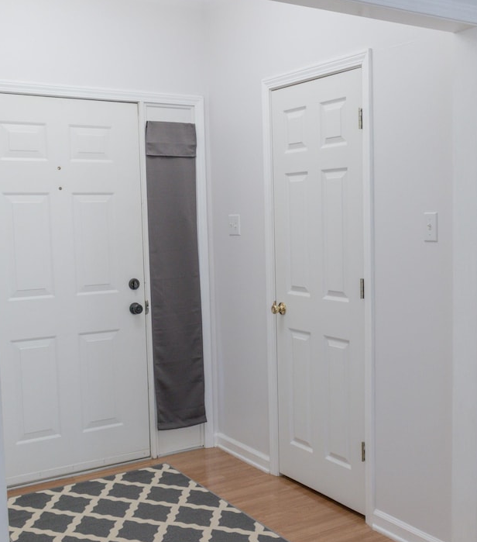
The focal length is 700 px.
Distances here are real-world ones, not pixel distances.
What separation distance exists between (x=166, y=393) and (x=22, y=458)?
2.79 feet

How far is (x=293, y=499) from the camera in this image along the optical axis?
3421 millimetres

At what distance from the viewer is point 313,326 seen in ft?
11.2

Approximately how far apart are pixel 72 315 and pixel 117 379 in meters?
0.45

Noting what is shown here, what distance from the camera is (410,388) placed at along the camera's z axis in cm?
286

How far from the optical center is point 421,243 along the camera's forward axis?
9.05ft

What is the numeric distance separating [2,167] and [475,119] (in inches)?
91.6

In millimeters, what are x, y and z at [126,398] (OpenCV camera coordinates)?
(-633, 723, 3970)

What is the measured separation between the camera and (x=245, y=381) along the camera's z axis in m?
3.98

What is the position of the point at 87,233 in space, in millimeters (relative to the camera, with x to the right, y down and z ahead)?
(-816, -201, 3804)

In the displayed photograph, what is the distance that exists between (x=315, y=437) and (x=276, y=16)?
2.10m

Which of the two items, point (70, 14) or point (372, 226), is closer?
point (372, 226)

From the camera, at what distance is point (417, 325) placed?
2803 mm

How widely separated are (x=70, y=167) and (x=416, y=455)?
226 centimetres

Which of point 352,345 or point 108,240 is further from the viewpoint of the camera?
point 108,240

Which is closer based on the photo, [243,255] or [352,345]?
[352,345]

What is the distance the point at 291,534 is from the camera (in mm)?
3050

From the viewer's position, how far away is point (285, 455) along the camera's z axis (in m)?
3.69

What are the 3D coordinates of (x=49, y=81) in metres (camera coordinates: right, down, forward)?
(-0.98, -0.98, 3.65)

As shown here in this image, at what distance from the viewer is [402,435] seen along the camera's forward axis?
2.92 metres

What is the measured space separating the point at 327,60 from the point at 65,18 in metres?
1.43
